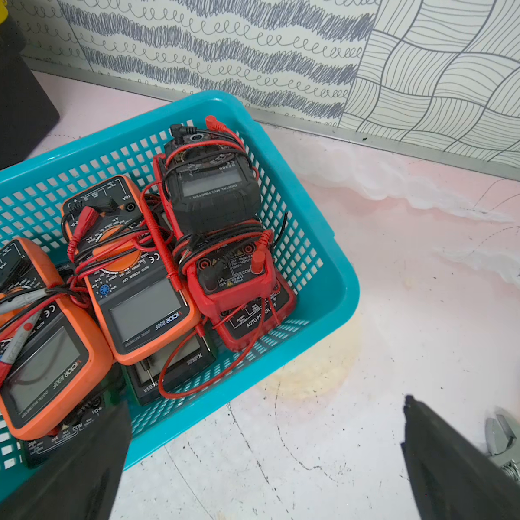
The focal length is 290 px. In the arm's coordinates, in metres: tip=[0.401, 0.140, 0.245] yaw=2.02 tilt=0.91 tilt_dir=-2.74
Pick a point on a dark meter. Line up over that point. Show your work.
Dark meter: pixel (211, 186)
Spot straight below the gripper: (249, 408)
Gap right in the image ≈ -0.036 m
Gap up in the image ≈ 0.143 m
Image right, in the arm's axes = (cos(yaw), sin(yaw)) = (cos(2.02), sin(2.02)) = (-0.434, 0.901)
Image up, in the arm's axes = (-sin(yaw), cos(yaw)) = (-0.901, -0.434)
Move = gap right · image right + gap up · image up = -0.036 · (-0.434, 0.901) + 0.143 · (-0.901, -0.434) = (-0.113, -0.094) m
Target = tip + move = (0.401, 0.140) + (-0.113, -0.094) = (0.288, 0.046) m
Distance to move = √((-0.113)² + (-0.094)²) = 0.147 m
Already lined up (within 0.02 m)? 0.147 ≥ 0.02, so no
